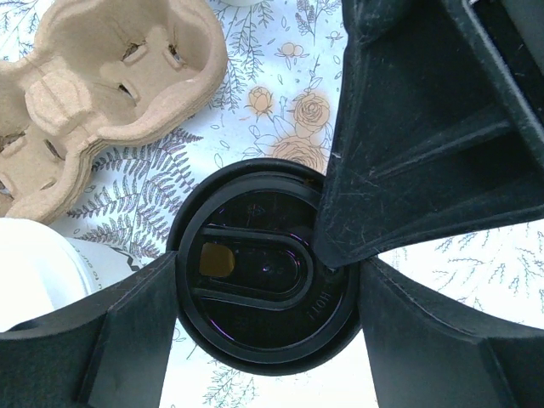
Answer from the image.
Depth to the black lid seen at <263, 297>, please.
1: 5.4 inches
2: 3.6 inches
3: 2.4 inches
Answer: 1: 5.4 inches
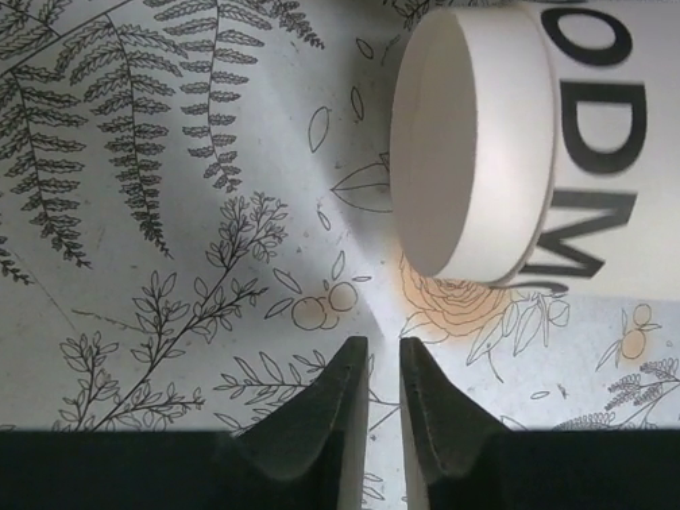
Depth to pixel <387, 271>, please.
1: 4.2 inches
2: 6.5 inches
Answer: 2: 6.5 inches
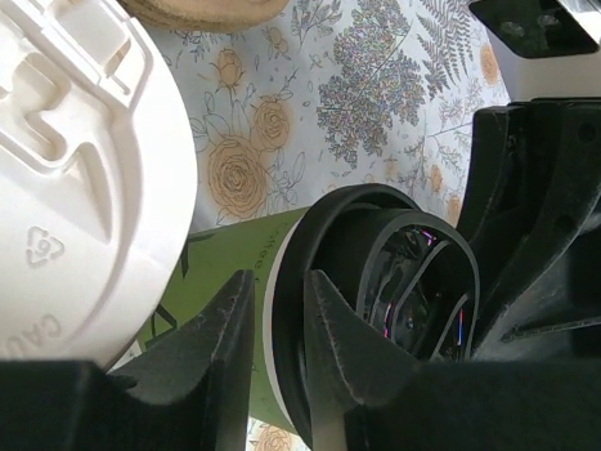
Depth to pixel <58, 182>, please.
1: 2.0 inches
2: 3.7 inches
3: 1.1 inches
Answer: 2: 3.7 inches
